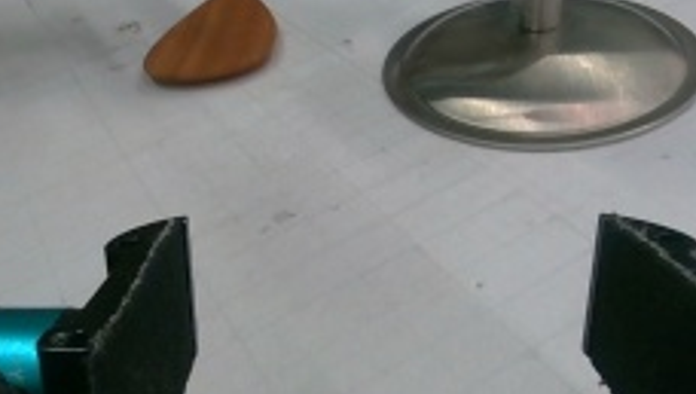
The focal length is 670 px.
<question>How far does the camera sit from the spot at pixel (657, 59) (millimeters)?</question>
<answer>305 millimeters</answer>
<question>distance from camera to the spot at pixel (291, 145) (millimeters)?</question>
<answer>302 millimeters</answer>
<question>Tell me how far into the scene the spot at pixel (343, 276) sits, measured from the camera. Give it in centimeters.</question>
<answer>23.3 centimeters</answer>
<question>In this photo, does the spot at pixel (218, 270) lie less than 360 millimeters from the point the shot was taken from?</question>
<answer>Yep</answer>
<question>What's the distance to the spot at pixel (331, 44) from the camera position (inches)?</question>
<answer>14.7 inches</answer>
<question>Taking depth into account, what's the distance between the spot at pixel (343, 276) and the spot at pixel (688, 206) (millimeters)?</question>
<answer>124 millimeters</answer>
